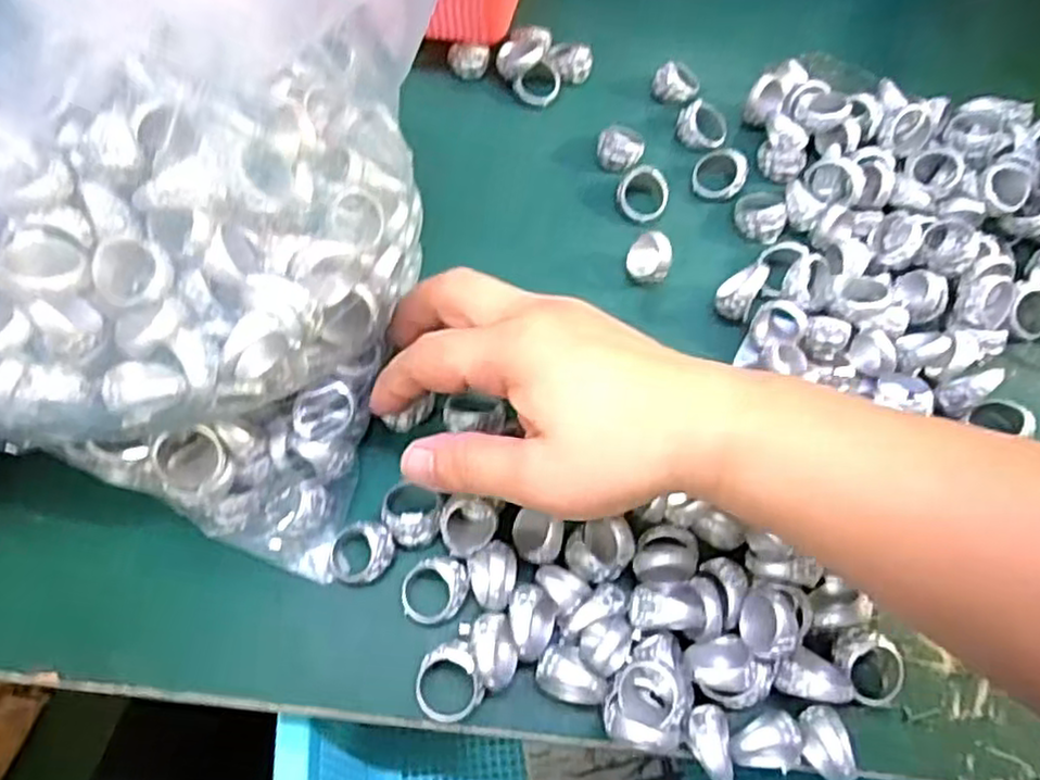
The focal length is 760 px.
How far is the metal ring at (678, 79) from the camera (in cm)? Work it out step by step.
Endpoints: (651, 84), (699, 84)
True size ≈ 2.6 cm
Apparent size = 699 − 651 = 48 px
Distance from the camera = focal length × true size / apparent size = 760 × 2.6 / 48 = 41.2 cm
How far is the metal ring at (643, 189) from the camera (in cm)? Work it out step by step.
Endpoints: (643, 164), (642, 224)
True size ≈ 2.9 cm
Apparent size = √((643 − 642)² + (224 − 164)²) = 60 px
Distance from the camera = focal length × true size / apparent size = 760 × 2.9 / 60 = 36.7 cm
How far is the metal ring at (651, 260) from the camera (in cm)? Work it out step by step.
Endpoints: (649, 230), (649, 283)
True size ≈ 2.4 cm
Apparent size = 283 − 230 = 53 px
Distance from the camera = focal length × true size / apparent size = 760 × 2.4 / 53 = 34.4 cm
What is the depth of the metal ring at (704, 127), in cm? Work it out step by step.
Endpoints: (700, 98), (700, 150)
True size ≈ 2.7 cm
Apparent size = 150 − 98 = 52 px
Distance from the camera = focal length × true size / apparent size = 760 × 2.7 / 52 = 39.5 cm
